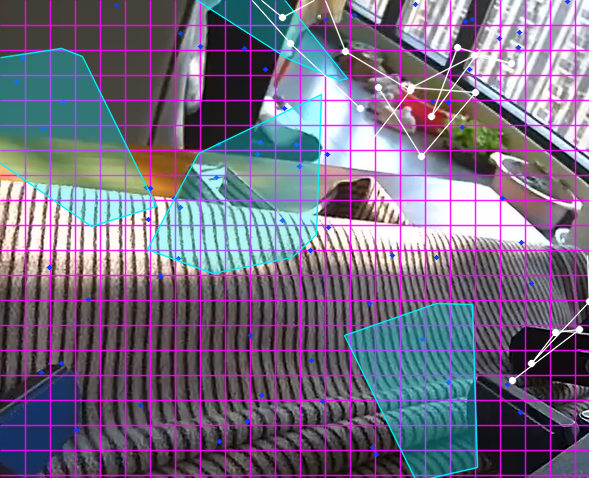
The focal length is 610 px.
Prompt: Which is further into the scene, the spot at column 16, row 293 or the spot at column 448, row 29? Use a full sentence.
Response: In terms of distance to the camera, between the spot at column 16, row 293 and the spot at column 448, row 29 the larger belongs to the spot at column 448, row 29.

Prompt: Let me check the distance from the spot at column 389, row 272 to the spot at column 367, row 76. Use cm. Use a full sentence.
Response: A straight line from the spot at column 389, row 272 to the spot at column 367, row 76 would be 285.8 centimeters long.

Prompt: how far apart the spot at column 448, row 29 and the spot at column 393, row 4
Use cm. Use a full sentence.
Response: The spot at column 448, row 29 and the spot at column 393, row 4 are 51.6 centimeters apart.

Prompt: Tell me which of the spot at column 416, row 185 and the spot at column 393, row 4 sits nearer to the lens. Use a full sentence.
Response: Of the spot at column 416, row 185 and the spot at column 393, row 4, nearest the camera position is the spot at column 416, row 185.

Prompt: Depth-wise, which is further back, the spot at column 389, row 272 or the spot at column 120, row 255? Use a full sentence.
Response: Comparing how far the spot at column 389, row 272 and the spot at column 120, row 255 are from the camera, the farther is the spot at column 389, row 272.

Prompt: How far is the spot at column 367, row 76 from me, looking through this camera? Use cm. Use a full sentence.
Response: In camera coordinates, the spot at column 367, row 76 has a depth of 292.3 centimeters.

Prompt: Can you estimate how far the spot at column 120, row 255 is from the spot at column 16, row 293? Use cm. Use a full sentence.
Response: The distance separating the spot at column 16, row 293 and the spot at column 120, row 255 is roughly 3.2 centimeters.

